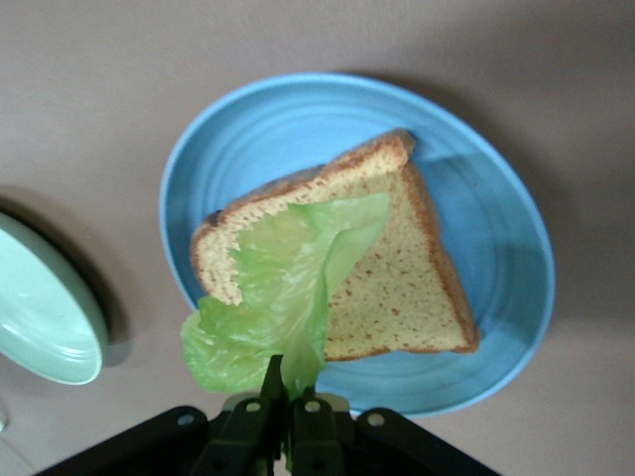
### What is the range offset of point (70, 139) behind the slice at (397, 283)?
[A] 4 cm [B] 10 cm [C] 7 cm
C

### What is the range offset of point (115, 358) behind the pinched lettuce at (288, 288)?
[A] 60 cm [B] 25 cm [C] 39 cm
B

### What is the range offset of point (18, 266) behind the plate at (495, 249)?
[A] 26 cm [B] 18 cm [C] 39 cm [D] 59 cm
B

